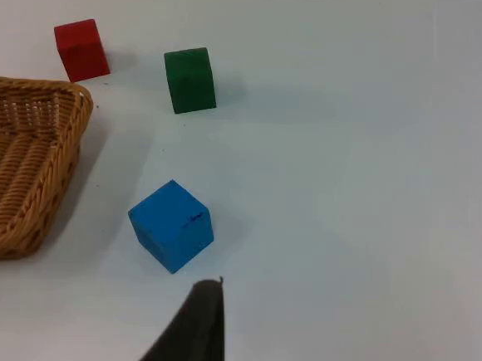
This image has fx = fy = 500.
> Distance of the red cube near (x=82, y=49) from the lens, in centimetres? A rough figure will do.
59 cm.
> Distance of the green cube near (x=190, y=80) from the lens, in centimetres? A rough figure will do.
54 cm.
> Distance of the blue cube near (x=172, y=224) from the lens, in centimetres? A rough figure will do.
41 cm.
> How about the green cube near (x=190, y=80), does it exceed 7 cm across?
No.
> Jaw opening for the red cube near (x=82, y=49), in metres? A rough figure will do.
0.05 m.
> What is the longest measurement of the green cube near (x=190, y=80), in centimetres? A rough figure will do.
7 cm.
